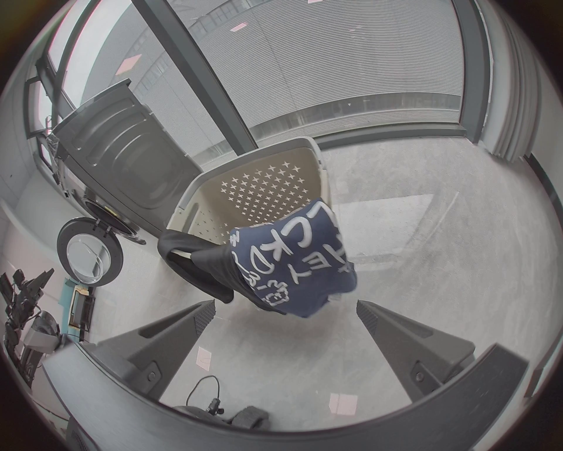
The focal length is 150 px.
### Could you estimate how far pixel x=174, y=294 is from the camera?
roughly 69.0 cm

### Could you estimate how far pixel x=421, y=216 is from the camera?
roughly 43.9 cm

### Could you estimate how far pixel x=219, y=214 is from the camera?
roughly 49.7 cm

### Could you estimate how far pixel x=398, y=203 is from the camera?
roughly 50.5 cm

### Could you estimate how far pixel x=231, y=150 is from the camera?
roughly 101.6 cm

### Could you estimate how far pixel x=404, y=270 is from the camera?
roughly 38.1 cm

